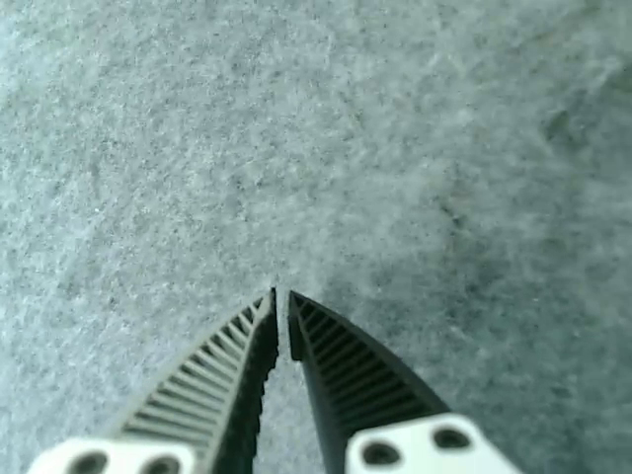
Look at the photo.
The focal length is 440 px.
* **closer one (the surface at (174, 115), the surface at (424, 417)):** surface at (424, 417)
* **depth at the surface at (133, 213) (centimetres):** 17
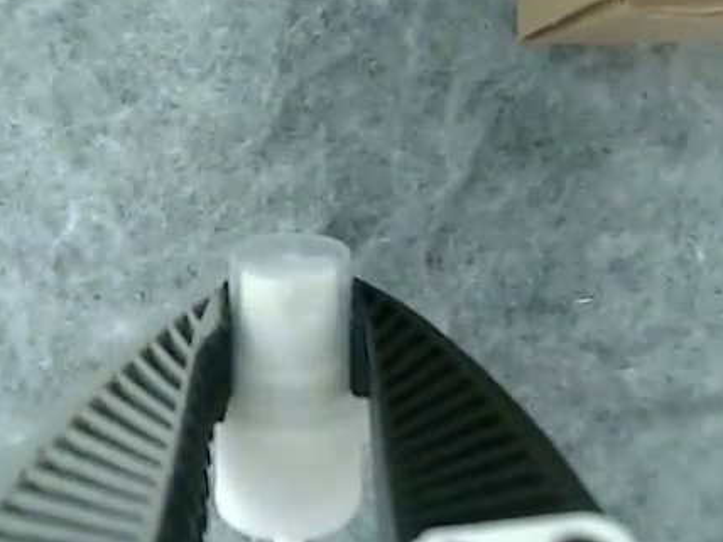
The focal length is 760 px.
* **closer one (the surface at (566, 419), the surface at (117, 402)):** surface at (117, 402)
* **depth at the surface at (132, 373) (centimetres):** 11
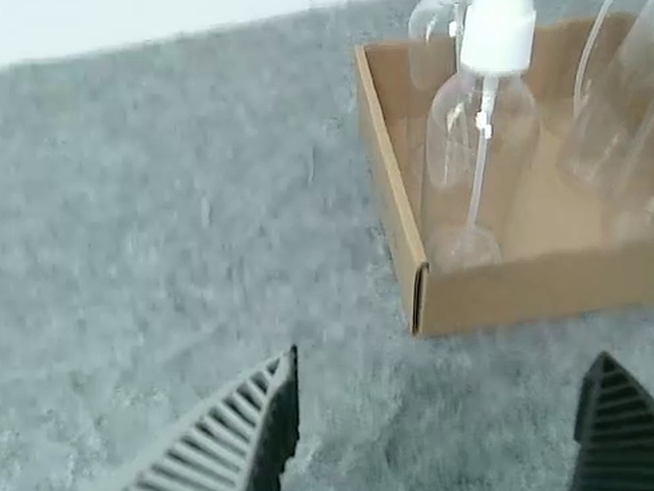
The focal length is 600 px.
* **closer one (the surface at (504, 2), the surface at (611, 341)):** surface at (504, 2)
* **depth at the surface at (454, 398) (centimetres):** 23
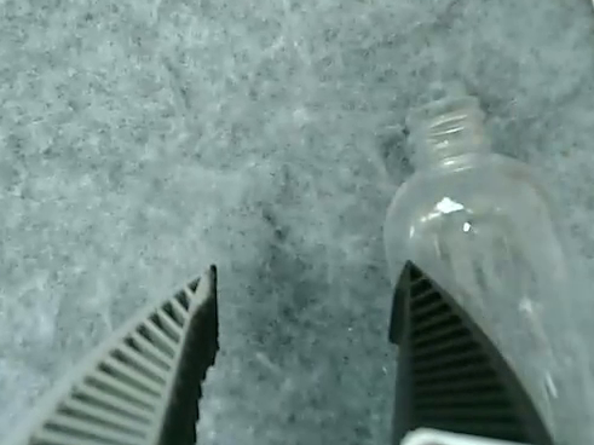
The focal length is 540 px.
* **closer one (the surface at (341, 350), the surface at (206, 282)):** surface at (206, 282)
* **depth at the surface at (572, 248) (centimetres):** 16
